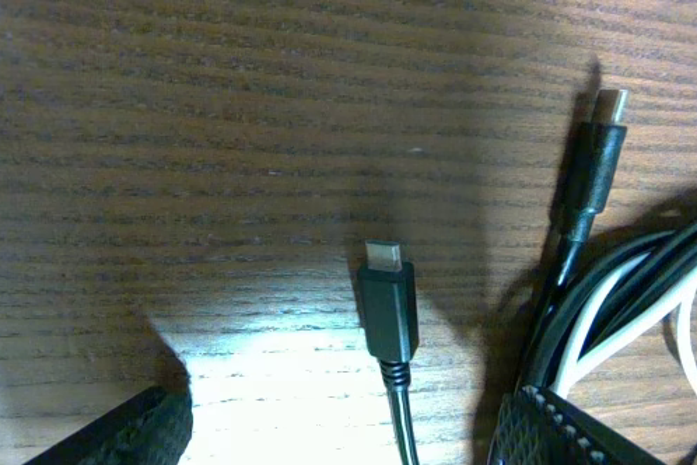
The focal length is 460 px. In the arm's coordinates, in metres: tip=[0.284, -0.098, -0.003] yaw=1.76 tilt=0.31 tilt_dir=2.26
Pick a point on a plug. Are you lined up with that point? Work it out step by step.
Plug: pixel (388, 303)
Spot straight below the gripper: (330, 387)
Offset right in the image ≈ 0.009 m
Offset up in the image ≈ 0.026 m
Image right, in the arm's axes = (cos(yaw), sin(yaw)) = (cos(1.76), sin(1.76)) = (-0.188, 0.982)
Image up, in the arm's axes = (-sin(yaw), cos(yaw)) = (-0.982, -0.188)
Move = offset right × image right + offset up × image up = 0.009 × (-0.188, 0.982) + 0.026 × (-0.982, -0.188) = (-0.027, 0.004) m
Goal = tip + move = (0.284, -0.098) + (-0.027, 0.004) = (0.257, -0.094) m
Length of the move = √((-0.027)² + 0.004²) = 0.027 m
Lined up (within 0.02 m)? 0.027 ≥ 0.02, so no
